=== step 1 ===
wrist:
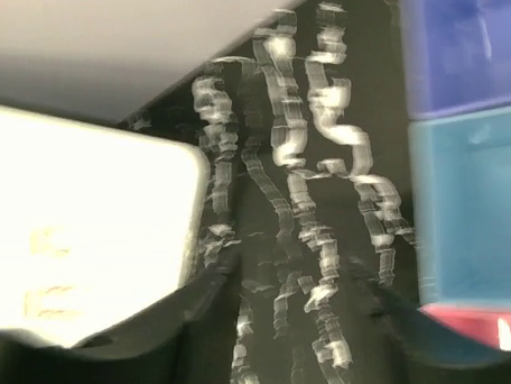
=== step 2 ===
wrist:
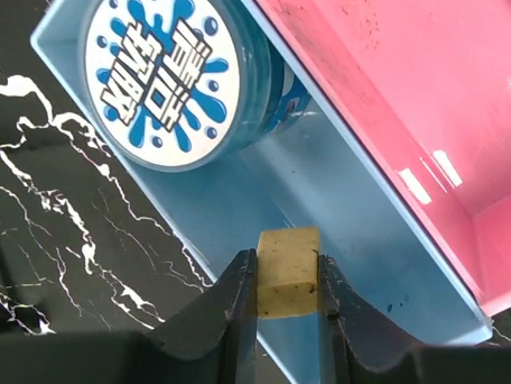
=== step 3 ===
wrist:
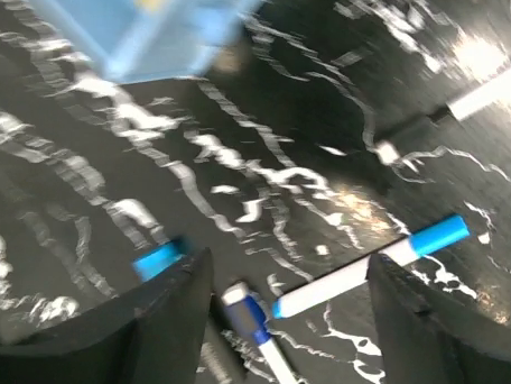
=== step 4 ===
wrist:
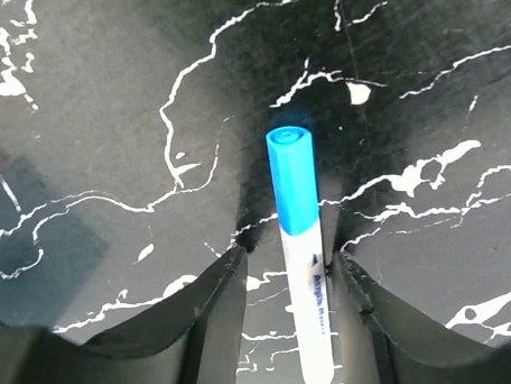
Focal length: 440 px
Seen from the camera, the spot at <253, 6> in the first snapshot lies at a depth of 308 mm.
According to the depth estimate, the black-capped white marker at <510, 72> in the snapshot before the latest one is 200 mm from the camera.
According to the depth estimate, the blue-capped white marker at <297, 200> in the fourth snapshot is 125 mm from the camera.
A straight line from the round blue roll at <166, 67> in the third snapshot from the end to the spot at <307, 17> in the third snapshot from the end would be 57 mm long.
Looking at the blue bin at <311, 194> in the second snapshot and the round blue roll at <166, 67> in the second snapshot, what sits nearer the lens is the round blue roll.
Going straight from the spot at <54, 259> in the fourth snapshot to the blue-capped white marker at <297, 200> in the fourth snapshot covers 104 mm.
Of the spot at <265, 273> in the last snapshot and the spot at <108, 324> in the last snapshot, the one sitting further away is the spot at <108, 324> in the last snapshot.
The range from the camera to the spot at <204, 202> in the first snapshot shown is 358 mm.
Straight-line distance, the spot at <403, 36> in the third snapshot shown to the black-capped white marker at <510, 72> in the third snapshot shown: 54 mm.
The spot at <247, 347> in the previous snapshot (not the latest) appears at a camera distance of 291 mm.
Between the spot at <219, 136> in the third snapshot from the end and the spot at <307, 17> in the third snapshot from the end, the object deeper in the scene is the spot at <307, 17> in the third snapshot from the end.
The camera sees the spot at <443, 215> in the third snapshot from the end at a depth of 143 mm.
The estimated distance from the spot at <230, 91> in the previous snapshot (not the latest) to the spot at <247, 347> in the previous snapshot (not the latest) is 165 mm.
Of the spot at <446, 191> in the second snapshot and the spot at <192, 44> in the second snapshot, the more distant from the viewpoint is the spot at <446, 191> in the second snapshot.
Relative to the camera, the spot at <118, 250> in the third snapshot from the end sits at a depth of 269 mm.
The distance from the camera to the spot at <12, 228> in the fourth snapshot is 167 mm.
